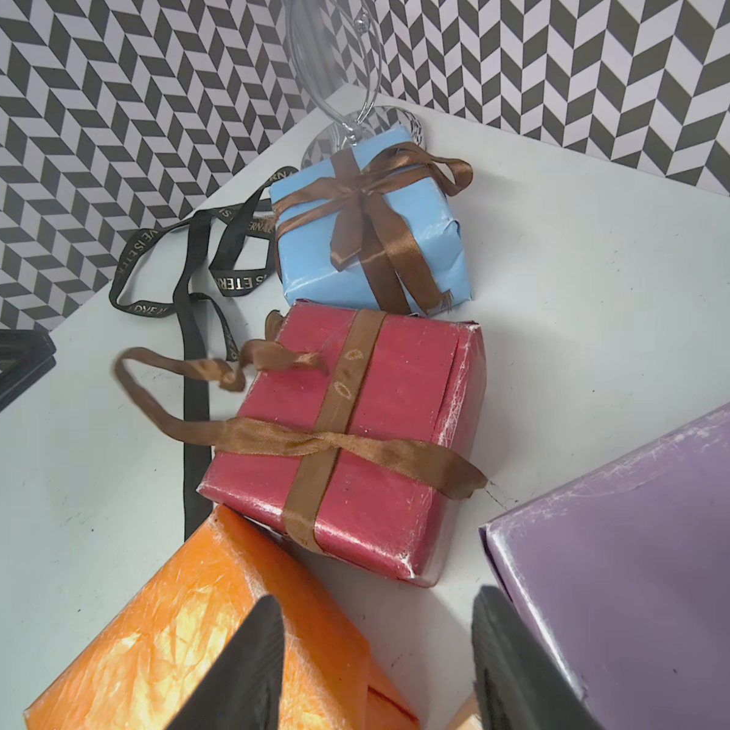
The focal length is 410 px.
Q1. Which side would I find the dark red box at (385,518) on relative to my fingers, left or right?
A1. right

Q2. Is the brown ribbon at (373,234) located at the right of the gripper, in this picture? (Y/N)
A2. Y

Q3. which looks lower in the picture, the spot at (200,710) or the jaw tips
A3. the spot at (200,710)

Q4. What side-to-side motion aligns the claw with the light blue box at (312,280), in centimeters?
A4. 3.0 cm to the left

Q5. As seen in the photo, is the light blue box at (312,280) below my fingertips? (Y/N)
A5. N

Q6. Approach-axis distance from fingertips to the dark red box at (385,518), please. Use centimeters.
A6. approximately 8.6 cm

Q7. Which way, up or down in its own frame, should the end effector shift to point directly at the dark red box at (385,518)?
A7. down

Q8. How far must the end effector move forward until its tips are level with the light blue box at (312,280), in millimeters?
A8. approximately 234 mm

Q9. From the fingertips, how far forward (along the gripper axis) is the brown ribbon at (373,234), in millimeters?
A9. approximately 245 mm

